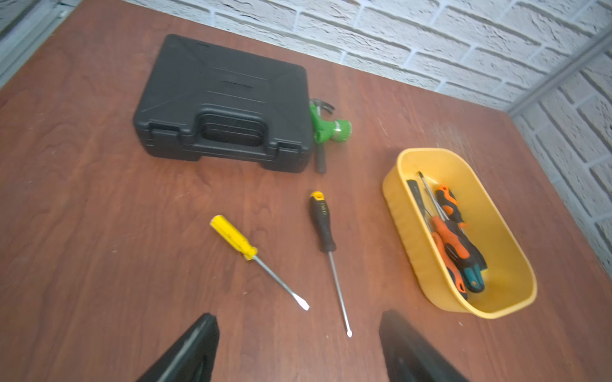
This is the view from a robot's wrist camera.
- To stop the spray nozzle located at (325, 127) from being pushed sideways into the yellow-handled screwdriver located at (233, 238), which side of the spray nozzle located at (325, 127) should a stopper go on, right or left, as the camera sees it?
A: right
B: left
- B: left
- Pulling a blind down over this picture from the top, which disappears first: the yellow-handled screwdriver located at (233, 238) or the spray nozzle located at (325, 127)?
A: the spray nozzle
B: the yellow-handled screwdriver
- A: the spray nozzle
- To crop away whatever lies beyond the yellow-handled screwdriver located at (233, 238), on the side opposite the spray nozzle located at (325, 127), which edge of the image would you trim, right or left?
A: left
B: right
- A: left
